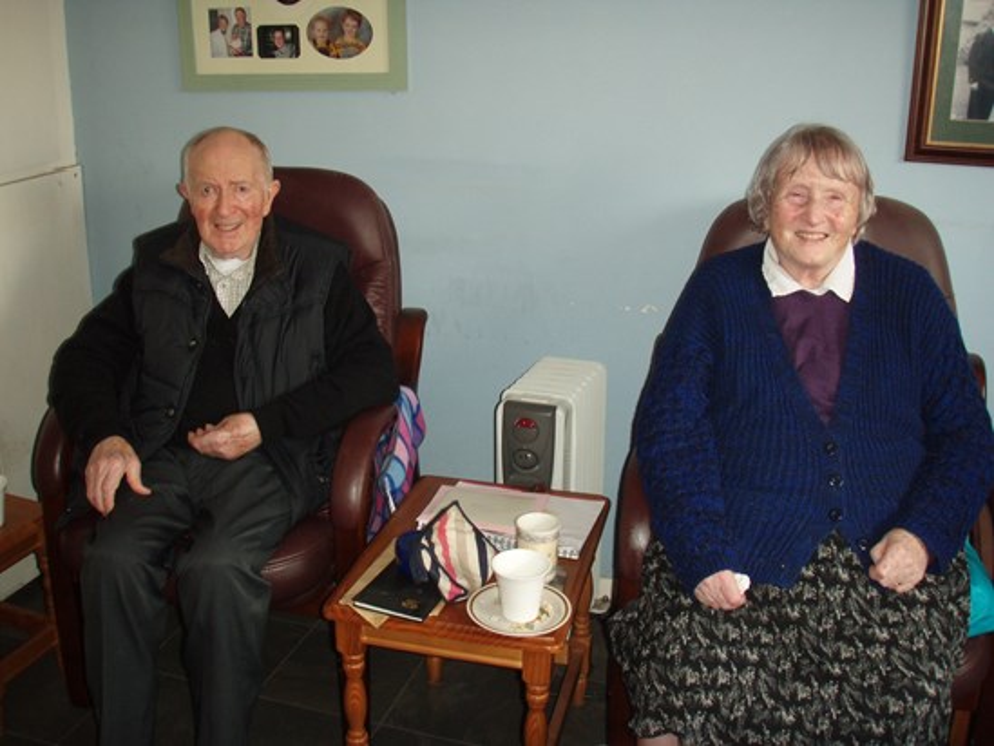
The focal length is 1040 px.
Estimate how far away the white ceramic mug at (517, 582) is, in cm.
168.1
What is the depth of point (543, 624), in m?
1.716
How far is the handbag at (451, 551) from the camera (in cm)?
179.1
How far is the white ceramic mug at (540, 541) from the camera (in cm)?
181.7
